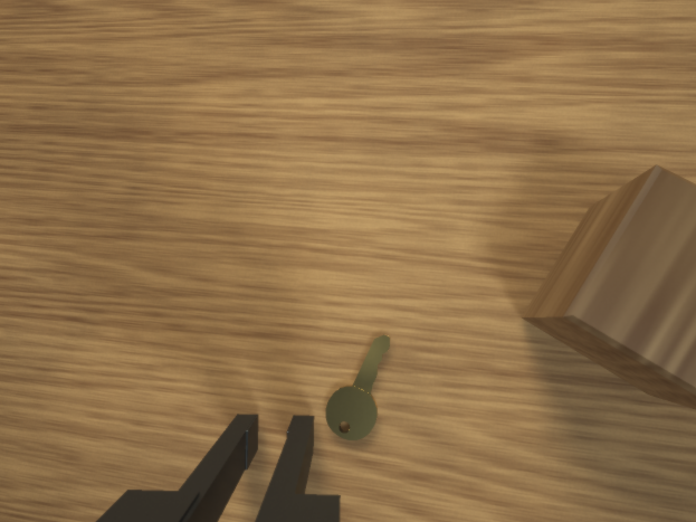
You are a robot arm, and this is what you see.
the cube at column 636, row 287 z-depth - 11.0 cm
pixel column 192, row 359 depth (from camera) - 17.2 cm
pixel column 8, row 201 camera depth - 19.3 cm
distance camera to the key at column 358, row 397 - 15.8 cm
